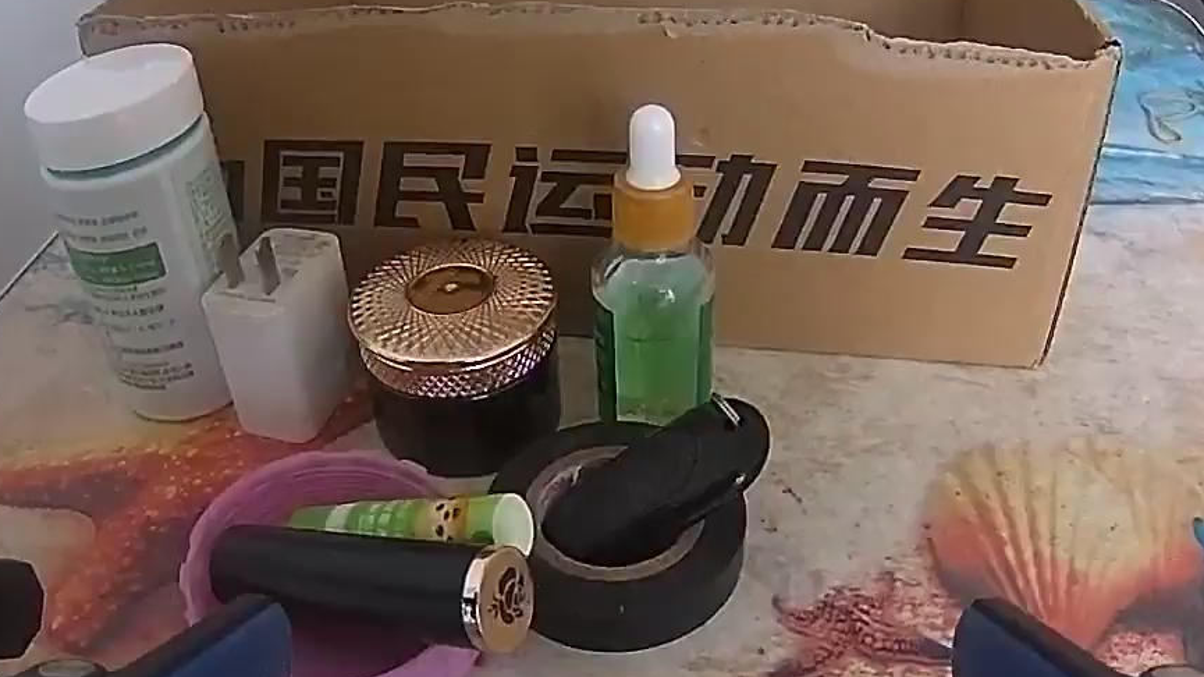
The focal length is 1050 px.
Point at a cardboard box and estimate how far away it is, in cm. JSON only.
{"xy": [422, 43], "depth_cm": 27.7}
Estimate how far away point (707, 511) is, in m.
0.25
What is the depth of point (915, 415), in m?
0.31
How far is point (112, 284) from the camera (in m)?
0.28
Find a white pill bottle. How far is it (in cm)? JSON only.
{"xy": [120, 131], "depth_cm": 25.2}
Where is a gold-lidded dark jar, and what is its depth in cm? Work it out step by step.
Pixel: (453, 321)
Edges: (365, 367), (555, 346)
Size in pixels = sqrt((555 - 365)^2 + (367 - 346)^2) = 191 px
Real size ≈ 5.2 cm
Distance = focal length * real size / size in pixels = 1050 * 5.2 / 191 = 28.6 cm
